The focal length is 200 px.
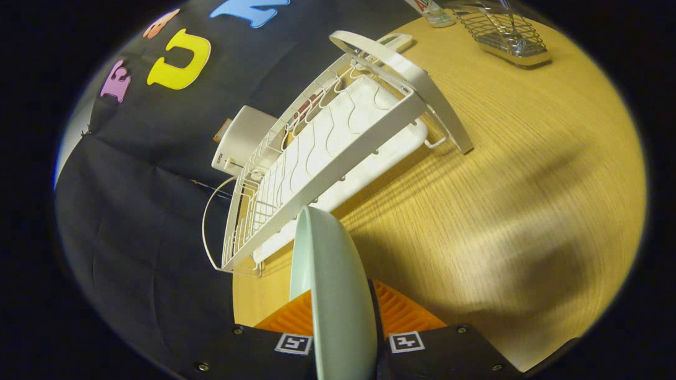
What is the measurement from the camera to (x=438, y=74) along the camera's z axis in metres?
0.212

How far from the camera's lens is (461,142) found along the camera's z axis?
0.438 feet

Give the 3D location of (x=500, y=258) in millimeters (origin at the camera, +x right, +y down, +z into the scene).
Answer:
(108, 51, 95)

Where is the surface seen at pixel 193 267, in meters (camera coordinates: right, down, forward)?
(-0.615, 0.350, 0.627)

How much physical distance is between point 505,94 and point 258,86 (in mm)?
733

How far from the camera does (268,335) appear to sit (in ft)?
0.199

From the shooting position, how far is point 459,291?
0.106 metres

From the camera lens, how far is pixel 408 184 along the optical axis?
185 mm

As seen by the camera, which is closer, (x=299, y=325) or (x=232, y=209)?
(x=299, y=325)

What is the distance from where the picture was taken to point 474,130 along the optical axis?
14.9cm

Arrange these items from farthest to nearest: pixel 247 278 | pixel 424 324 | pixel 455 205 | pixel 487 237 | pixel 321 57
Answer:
pixel 321 57 > pixel 247 278 > pixel 455 205 > pixel 487 237 > pixel 424 324

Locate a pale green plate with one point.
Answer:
[335, 294]

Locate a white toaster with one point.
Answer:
[239, 139]

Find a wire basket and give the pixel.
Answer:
(506, 31)

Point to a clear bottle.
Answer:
[419, 0]

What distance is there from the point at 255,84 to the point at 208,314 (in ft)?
3.425

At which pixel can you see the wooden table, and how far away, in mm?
(509, 207), 105 mm

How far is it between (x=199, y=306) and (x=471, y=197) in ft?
3.145

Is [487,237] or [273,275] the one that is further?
[273,275]

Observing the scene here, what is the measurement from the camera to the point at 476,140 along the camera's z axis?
0.145 m

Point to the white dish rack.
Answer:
(329, 152)

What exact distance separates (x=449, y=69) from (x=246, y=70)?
2.165 ft

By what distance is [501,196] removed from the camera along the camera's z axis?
0.112 m
